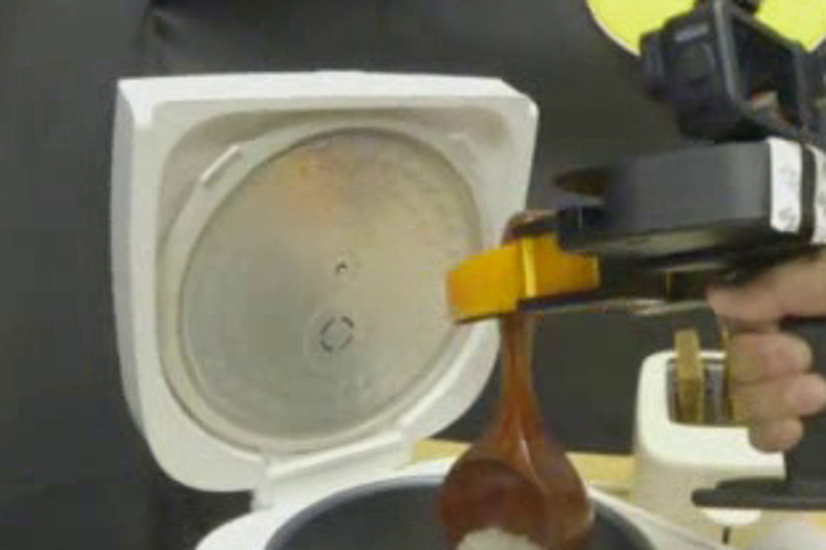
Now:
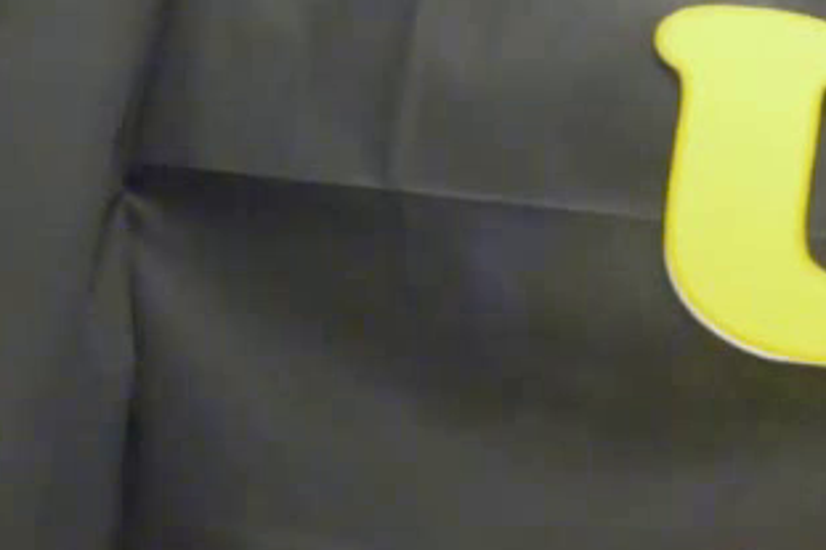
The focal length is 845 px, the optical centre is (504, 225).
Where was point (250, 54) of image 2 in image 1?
out of view
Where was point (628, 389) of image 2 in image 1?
[569, 106]
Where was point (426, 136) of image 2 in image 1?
out of view
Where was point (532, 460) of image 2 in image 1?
hidden
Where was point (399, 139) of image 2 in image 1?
out of view
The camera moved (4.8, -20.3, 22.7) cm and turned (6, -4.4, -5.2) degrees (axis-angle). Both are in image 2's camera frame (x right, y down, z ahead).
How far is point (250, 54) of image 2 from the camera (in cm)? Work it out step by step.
In image 1: out of view, so can't triangulate
Depth by eye ≈ 78.6 cm
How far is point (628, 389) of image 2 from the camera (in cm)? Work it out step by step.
In image 1: (569, 106)
Lens distortion: too large to triangulate
Depth by eye ≈ 71.2 cm
